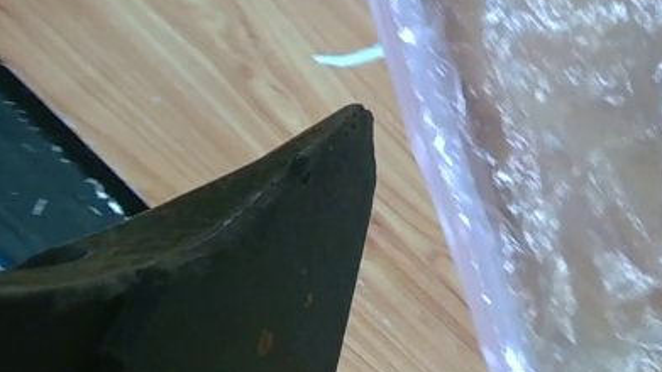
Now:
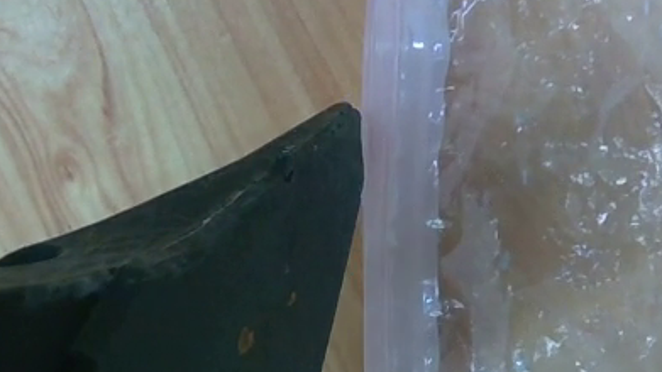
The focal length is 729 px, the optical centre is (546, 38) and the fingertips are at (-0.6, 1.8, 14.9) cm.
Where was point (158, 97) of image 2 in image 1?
[270, 18]
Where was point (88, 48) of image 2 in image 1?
[226, 1]
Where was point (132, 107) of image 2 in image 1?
[261, 29]
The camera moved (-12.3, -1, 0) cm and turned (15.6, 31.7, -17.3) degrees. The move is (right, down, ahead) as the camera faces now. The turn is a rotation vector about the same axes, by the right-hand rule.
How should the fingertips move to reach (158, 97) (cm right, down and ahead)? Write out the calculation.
In image 1: (270, 18)
Lens distortion: small
Without the rotation = (270, 18) rotated by (-15.6, -31.7, 17.3) degrees = (-411, 52)
Shift in x = -411 − 158 = -569 px
Pixels from centre = -411 − 546 = -957 px
Depth = (focal length × move right − pixels from centre × move ahead) ÷ shift = (729 × (-12.3) − (-957) × 0) ÷ (-569) = (-8966.7 − 0) ÷ (-569) = -8966.7 ÷ (-569) = 15.8 cm
Right of the camera = (x − centre x) × depth ÷ focal length = (158 − 546) × 15.8 ÷ 729 = -8.4 cm
Down from the camera = (y − centre y) × depth ÷ focal length = (97 − 38) × 15.8 ÷ 729 = 1.3 cm
From the fingertips = (right, down, depth) − fingertips = (-8.4, 1.3, 15.8) − (-0.6, 1.8, 14.9) = (-7.8, -0.5, 0.9) cm
Between the fingers? no
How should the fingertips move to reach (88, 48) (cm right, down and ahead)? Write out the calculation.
In image 1: (226, 1)
Lens distortion: small
Without the rotation = (226, 1) rotated by (-15.6, -31.7, 17.3) degrees = (-494, 3)
Shift in x = -494 − 88 = -582 px
Pixels from centre = -494 − 546 = -1040 px
Depth = (focal length × move right − pixels from centre × move ahead) ÷ shift = (729 × (-12.3) − (-1040) × 0) ÷ (-582) = (-8966.7 − 0) ÷ (-582) = -8966.7 ÷ (-582) = 15.4 cm
Right of the camera = (x − centre x) × depth ÷ focal length = (88 − 546) × 15.4 ÷ 729 = -9.7 cm
Down from the camera = (y − centre y) × depth ÷ focal length = (48 − 38) × 15.4 ÷ 729 = 0.2 cm
From the fingertips = (right, down, depth) − fingertips = (-9.7, 0.2, 15.4) − (-0.6, 1.8, 14.9) = (-9.1, -1.6, 0.5) cm
Between the fingers? no
